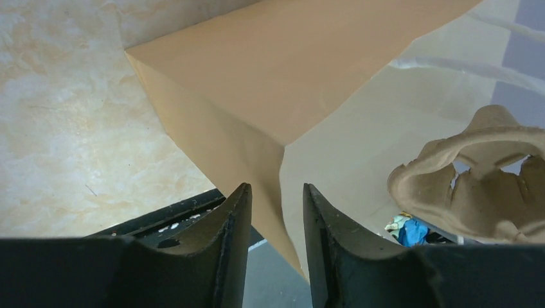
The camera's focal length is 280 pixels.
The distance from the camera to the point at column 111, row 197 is 13.4 inches.
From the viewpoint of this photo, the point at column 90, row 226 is 13.3 inches away.
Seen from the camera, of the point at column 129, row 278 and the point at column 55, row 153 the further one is the point at column 55, row 153.
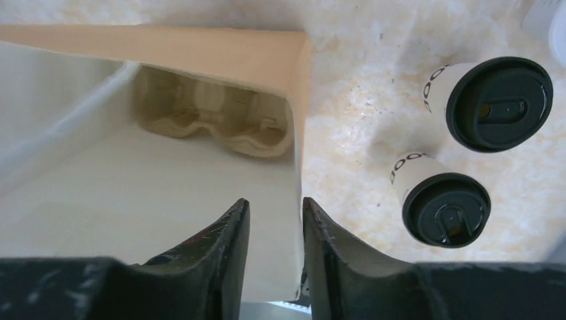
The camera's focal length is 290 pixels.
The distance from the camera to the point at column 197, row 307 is 2.2 inches.
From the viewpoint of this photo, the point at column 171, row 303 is 1.8 inches away.
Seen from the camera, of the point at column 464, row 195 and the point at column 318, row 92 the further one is the point at column 318, row 92.
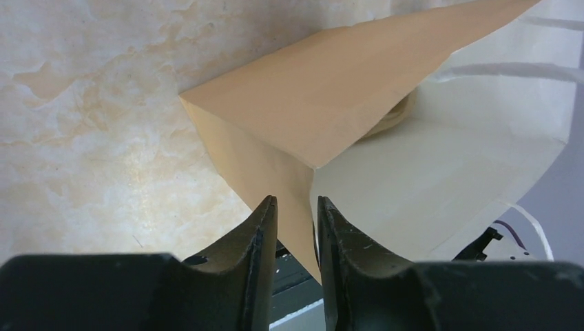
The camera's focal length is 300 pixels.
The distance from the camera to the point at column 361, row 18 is 16.7 inches.
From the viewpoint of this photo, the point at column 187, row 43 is 12.6 inches away.
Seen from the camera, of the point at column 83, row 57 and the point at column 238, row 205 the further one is the point at column 238, row 205.
